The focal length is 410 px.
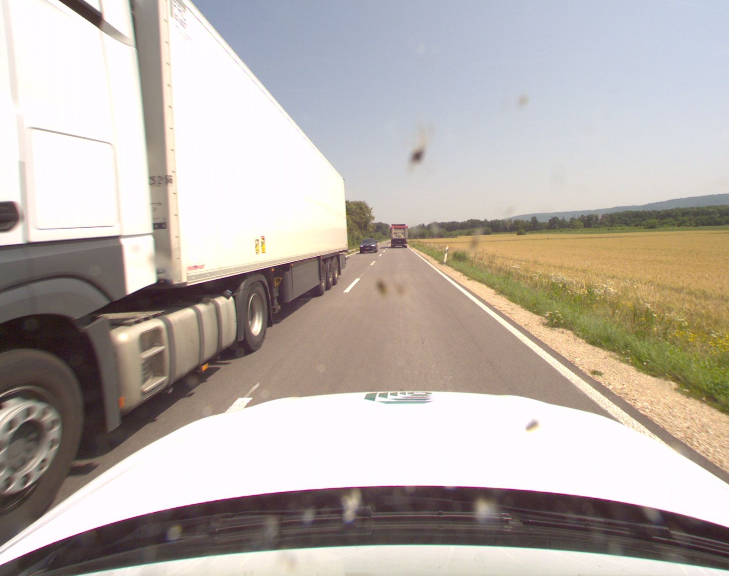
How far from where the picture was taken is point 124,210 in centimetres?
320

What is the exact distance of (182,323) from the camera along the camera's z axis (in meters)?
4.22

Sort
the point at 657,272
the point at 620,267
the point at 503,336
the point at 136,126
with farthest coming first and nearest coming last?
the point at 620,267
the point at 657,272
the point at 503,336
the point at 136,126

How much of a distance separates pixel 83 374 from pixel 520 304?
8.59 metres

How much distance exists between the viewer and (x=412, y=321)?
774 centimetres

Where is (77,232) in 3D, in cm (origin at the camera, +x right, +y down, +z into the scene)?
(-184, -37, 278)

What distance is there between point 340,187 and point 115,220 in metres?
12.9

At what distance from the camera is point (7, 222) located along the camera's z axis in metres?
2.28

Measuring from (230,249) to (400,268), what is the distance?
16.0 m

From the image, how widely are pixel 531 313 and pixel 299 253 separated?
16.2 ft

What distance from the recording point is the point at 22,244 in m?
2.44

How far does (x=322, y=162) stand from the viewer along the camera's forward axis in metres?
11.7

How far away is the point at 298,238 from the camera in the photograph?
855 cm

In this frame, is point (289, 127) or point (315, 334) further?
point (289, 127)

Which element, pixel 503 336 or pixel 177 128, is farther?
pixel 503 336

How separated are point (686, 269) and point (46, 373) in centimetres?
1877

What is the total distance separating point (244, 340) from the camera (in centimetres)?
557

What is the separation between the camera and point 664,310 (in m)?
7.34

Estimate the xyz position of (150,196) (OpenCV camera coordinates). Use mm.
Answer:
(-1761, -766, 3501)

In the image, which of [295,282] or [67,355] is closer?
[67,355]

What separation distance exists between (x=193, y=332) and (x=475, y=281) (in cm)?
1199

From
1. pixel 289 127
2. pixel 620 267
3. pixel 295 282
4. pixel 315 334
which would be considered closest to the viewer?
pixel 315 334

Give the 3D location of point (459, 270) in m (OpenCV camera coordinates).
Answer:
(4.61, -0.87, 19.48)
